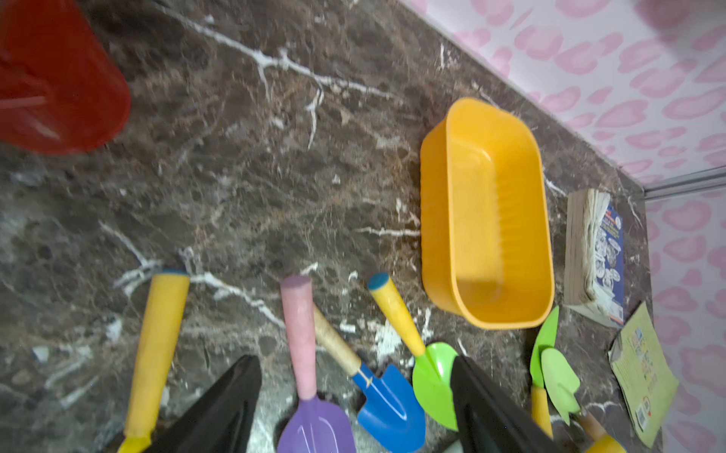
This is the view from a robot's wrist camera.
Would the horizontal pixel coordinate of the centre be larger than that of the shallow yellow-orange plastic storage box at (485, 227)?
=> no
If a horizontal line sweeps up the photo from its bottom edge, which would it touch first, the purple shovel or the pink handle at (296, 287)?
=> the purple shovel
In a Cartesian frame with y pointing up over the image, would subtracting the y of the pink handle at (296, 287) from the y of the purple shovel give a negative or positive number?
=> negative
